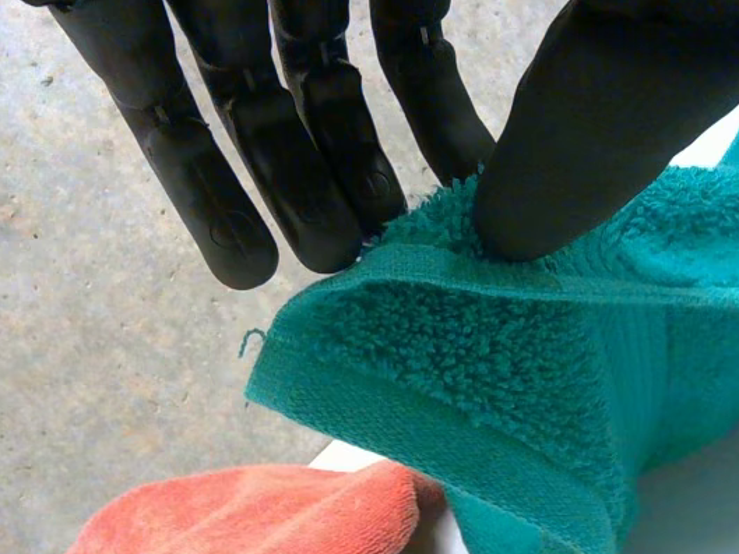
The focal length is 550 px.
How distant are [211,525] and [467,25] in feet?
2.128

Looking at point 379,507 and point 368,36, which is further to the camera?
point 368,36

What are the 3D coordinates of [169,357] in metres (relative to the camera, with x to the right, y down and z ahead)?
(-0.213, 0.087, 0.591)

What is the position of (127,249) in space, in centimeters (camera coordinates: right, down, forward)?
(-25.3, -2.9, 58.4)

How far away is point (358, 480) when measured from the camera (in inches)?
12.59

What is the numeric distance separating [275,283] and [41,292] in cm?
23.4

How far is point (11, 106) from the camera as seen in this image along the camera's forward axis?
1.832ft

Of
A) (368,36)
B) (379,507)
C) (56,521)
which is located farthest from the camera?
(368,36)

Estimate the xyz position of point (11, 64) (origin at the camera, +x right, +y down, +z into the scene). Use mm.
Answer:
(-359, -213, 560)

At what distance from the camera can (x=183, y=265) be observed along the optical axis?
0.598m

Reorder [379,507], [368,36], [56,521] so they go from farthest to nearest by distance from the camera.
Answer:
[368,36] → [56,521] → [379,507]

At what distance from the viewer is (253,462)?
2.000 feet

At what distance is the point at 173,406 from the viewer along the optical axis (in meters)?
0.590

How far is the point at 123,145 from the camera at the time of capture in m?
0.586

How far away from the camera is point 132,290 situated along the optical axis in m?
0.583

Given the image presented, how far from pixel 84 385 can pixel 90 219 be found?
0.171 metres

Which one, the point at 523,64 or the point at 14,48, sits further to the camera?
the point at 523,64

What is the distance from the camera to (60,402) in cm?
56.1

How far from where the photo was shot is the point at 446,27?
698 millimetres

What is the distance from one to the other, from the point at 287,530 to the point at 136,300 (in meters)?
0.378

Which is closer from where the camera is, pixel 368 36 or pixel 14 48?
pixel 14 48

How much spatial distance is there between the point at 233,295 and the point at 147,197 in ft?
0.452

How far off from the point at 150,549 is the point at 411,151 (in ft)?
1.670
